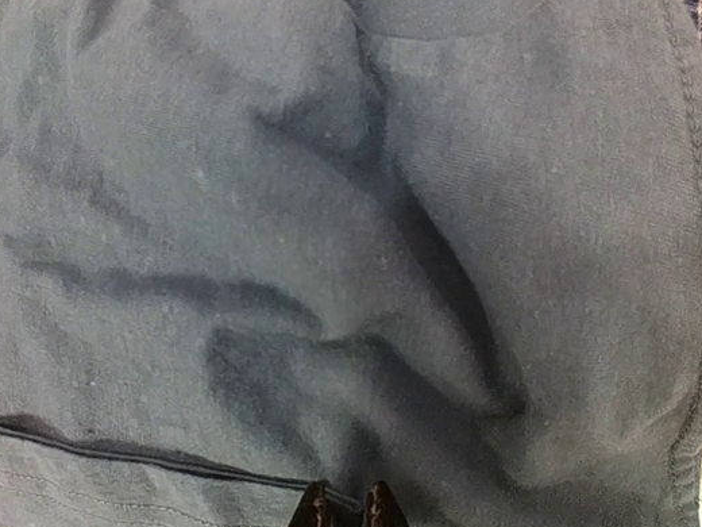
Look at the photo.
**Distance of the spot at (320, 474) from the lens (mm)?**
~95 mm

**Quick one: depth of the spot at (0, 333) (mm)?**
~105 mm

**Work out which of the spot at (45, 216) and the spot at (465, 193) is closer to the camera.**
The spot at (465, 193)

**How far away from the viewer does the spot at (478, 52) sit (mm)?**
~83 mm

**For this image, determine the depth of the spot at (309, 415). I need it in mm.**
~95 mm

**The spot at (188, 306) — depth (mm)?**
~97 mm

